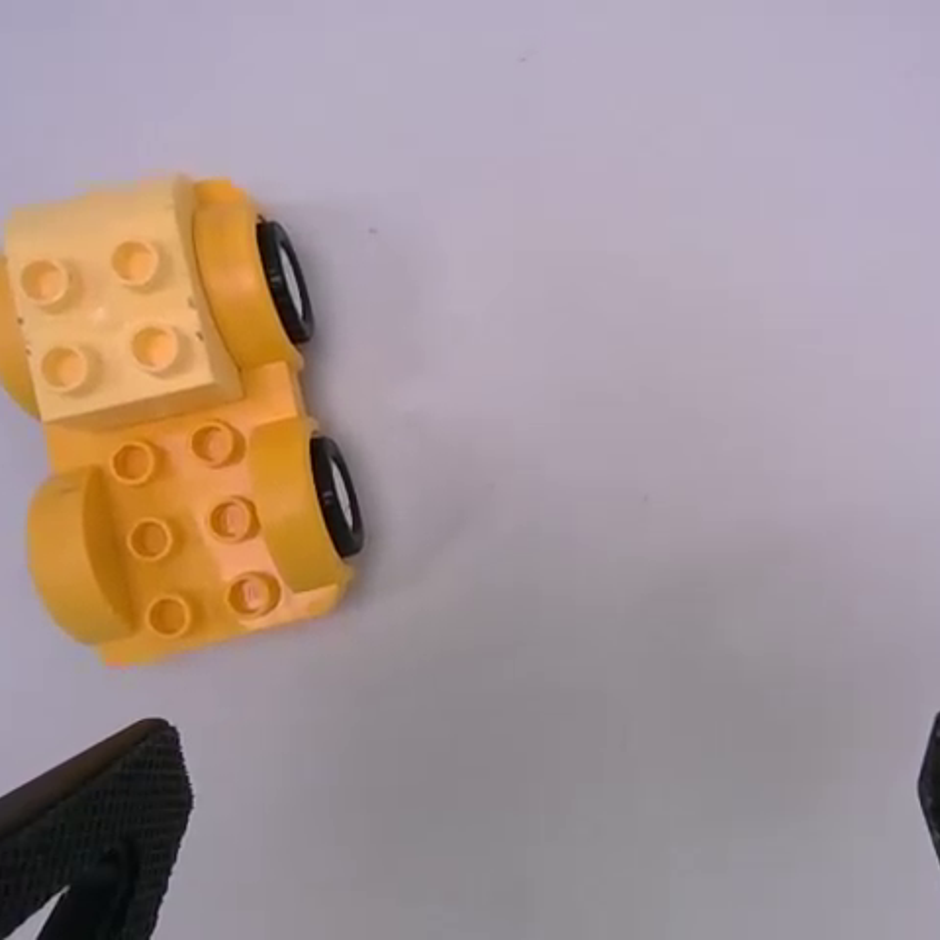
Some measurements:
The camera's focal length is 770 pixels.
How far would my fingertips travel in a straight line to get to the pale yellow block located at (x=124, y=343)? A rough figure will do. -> Around 11 cm.
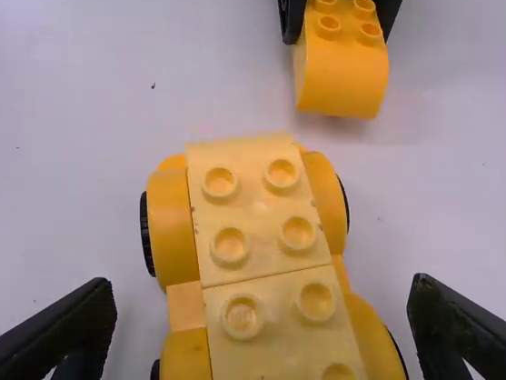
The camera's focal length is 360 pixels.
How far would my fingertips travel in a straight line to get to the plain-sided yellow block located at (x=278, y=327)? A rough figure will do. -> Around 2 cm.
